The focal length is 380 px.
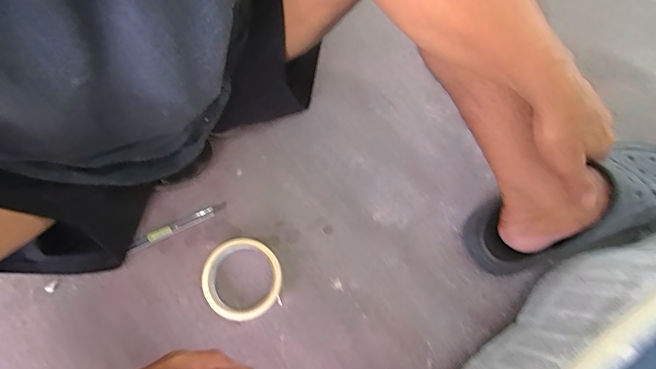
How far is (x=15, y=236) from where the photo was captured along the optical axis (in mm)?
349

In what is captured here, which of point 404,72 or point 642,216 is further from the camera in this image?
point 404,72

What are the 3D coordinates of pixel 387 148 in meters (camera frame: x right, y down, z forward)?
(0.083, -0.050, 0.529)

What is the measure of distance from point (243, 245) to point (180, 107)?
0.686 ft

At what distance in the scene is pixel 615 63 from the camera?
57.7cm

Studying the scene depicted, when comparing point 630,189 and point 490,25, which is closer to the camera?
point 490,25

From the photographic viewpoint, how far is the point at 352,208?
50.7 cm

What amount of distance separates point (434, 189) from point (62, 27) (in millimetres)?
429

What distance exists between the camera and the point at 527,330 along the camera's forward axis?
389 millimetres

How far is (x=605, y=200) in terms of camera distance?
1.330ft

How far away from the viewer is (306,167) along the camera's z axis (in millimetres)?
520

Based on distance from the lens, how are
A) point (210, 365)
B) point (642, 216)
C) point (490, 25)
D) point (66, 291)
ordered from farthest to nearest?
point (66, 291)
point (642, 216)
point (210, 365)
point (490, 25)

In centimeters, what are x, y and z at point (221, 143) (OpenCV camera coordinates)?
(-14.7, -5.7, 53.1)

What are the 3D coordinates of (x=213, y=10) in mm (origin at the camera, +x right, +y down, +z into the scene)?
(-80, -122, 267)

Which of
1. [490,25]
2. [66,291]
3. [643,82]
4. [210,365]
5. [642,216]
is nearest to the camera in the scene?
[490,25]

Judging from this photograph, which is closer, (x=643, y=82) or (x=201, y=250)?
(x=201, y=250)

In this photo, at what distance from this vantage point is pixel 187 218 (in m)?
0.500

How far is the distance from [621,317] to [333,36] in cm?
47.9

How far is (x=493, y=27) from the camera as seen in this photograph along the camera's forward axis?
30.0 cm

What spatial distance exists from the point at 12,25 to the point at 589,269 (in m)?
0.509

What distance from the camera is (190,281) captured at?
48.5cm

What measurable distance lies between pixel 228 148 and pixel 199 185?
0.064 metres

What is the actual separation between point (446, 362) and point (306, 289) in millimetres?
191
